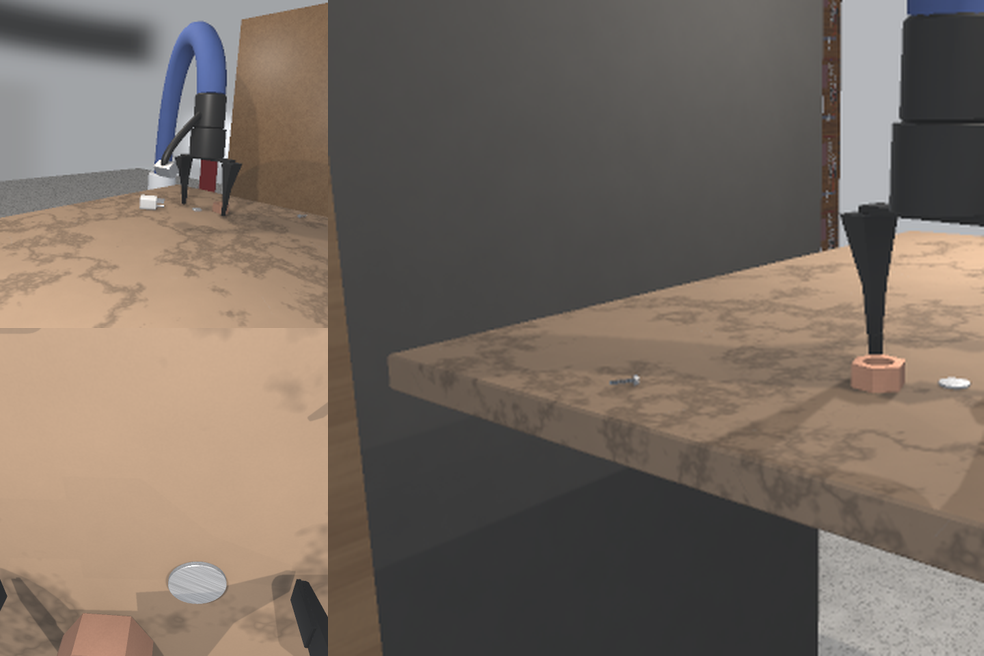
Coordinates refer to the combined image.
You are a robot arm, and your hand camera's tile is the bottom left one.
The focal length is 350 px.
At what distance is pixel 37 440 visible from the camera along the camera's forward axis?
0.095m

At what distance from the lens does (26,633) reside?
14.9cm

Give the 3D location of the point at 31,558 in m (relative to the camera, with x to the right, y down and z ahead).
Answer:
(-0.044, 0.022, 0.122)

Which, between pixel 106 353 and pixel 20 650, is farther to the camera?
pixel 20 650

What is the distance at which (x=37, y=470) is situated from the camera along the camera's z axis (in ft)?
0.331

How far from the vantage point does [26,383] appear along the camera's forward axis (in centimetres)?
8.6

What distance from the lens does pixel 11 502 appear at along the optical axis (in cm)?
10.8

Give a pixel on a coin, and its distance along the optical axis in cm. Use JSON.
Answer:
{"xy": [197, 582], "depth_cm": 12.2}

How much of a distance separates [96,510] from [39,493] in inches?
0.67

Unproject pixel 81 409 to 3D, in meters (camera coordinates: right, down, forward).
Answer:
(-0.020, -0.020, 0.089)

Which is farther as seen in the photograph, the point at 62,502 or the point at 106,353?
the point at 62,502

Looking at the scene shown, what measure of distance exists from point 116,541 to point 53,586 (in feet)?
0.112

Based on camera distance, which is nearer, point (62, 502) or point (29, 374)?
point (29, 374)

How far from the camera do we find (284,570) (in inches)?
4.69

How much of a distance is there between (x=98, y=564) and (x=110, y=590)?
14 mm

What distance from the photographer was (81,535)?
115 millimetres

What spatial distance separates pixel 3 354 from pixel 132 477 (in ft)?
0.140

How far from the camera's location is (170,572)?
0.123 metres
